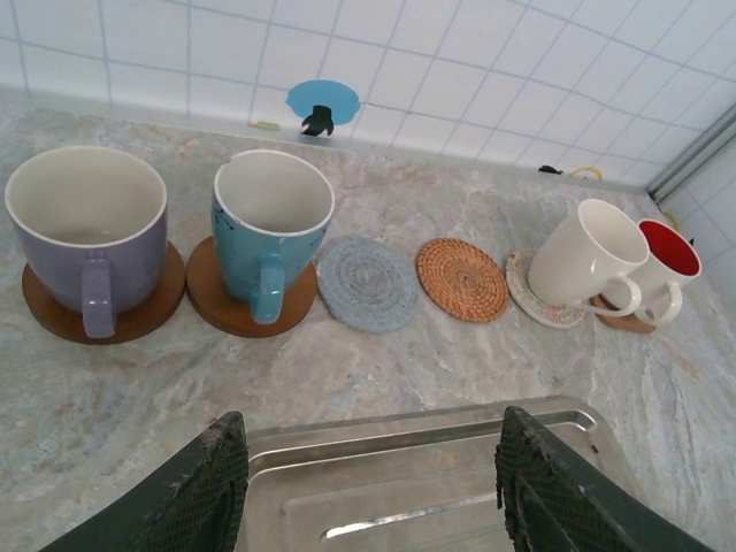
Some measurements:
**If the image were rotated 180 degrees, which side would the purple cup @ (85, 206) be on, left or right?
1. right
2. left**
1. right

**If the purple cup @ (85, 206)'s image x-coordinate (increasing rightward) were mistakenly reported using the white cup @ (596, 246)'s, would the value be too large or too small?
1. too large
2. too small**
1. too large

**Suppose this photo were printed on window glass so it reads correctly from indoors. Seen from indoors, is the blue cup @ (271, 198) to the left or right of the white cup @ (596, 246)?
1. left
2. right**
1. left

